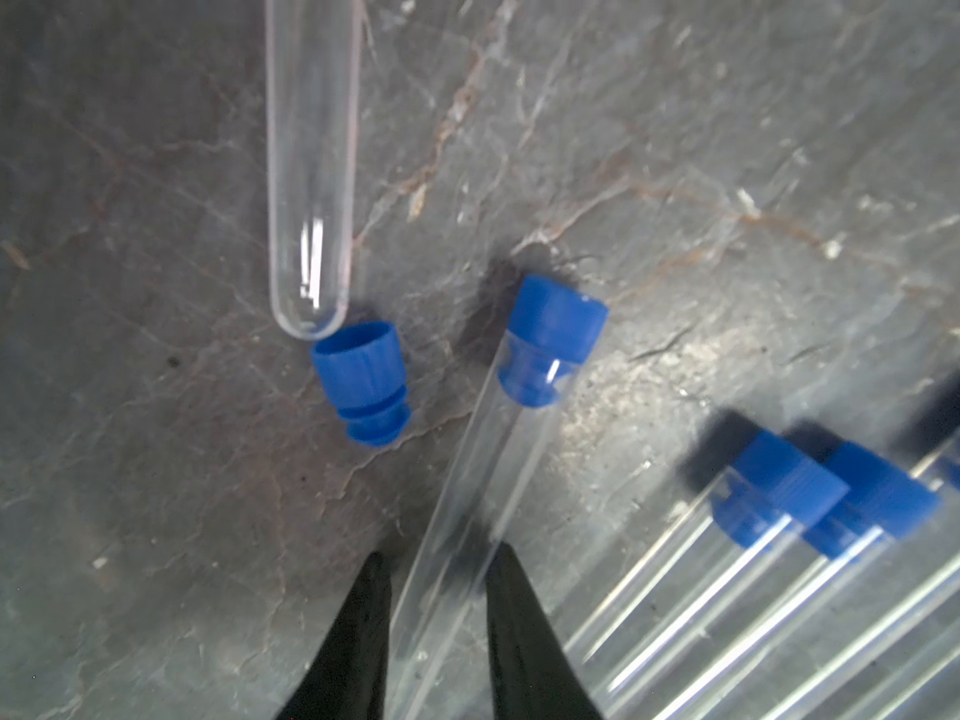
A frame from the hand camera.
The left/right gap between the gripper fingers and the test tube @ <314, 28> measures 0.020 m left.
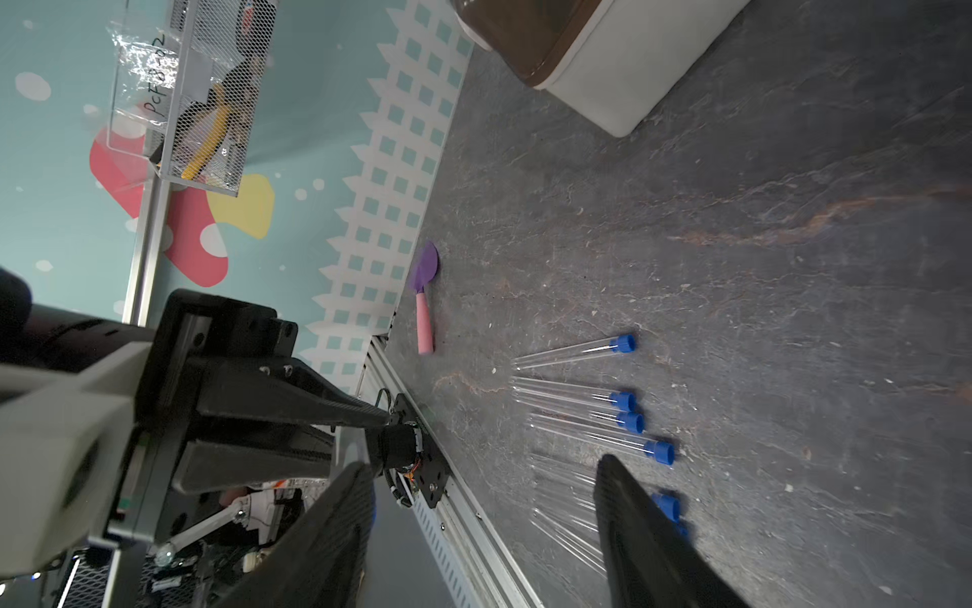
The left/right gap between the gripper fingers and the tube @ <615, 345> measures 0.128 m right.
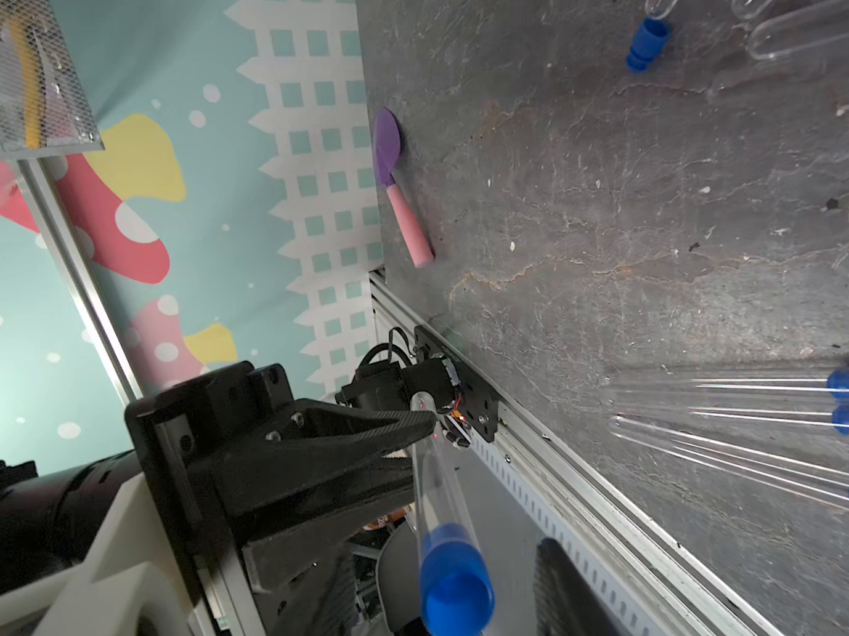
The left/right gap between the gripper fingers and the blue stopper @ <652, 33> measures 0.108 m right.
